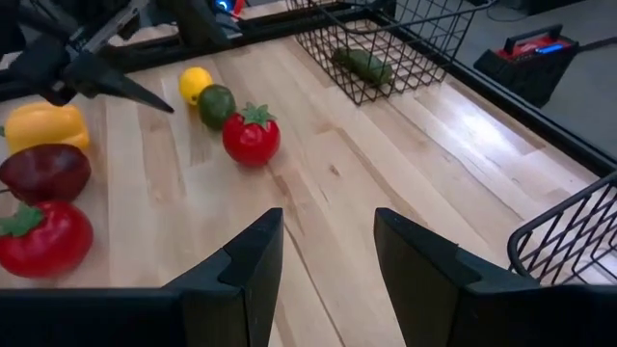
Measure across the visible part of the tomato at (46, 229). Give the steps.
Real size ~ 6.7 cm
Opposite edges: (46, 201), (46, 277)
Size in the image = 277 - 201 = 76 px
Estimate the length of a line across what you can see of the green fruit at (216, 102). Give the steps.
Real size ~ 5.7 cm
Opposite edges: (202, 121), (228, 88)
Size in the image = sqrt((228 - 202)**2 + (121 - 88)**2) = 42 px
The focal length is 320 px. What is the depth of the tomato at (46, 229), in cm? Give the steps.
Distance = focal length * real size / size in the image = 320 * 6.7 / 76 = 28.2 cm
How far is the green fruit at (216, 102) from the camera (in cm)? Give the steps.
Distance = focal length * real size / size in the image = 320 * 5.7 / 42 = 43.4 cm
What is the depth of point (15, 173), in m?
0.317
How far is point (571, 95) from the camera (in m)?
1.822
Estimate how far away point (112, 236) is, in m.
0.330
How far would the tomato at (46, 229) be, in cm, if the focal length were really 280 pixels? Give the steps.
Distance = focal length * real size / size in the image = 280 * 6.7 / 76 = 24.7 cm
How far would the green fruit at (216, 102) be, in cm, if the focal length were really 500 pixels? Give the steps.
Distance = focal length * real size / size in the image = 500 * 5.7 / 42 = 67.9 cm
